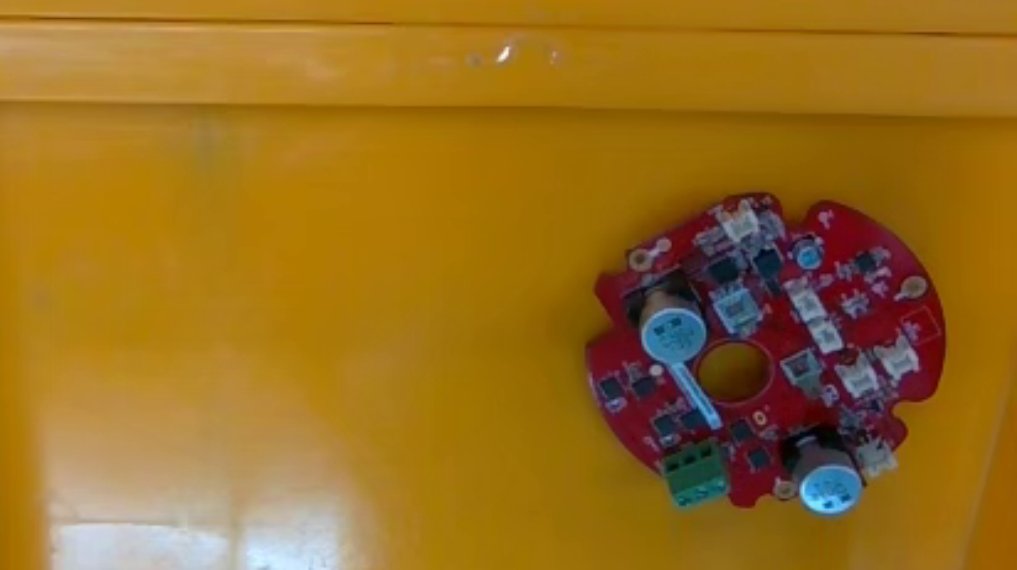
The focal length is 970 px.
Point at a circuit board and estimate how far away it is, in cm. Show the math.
Location: (838, 324)
Edges: (591, 383), (941, 308)
Apparent span = √((941 - 591)² + (383 - 308)²) = 358 px
Actual span ≈ 9.2 cm
Depth = focal length × actual span / apparent span = 970 × 9.2 / 358 = 24.9 cm
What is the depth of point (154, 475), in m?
0.281
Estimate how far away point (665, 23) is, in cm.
17.7
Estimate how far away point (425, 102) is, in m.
0.181
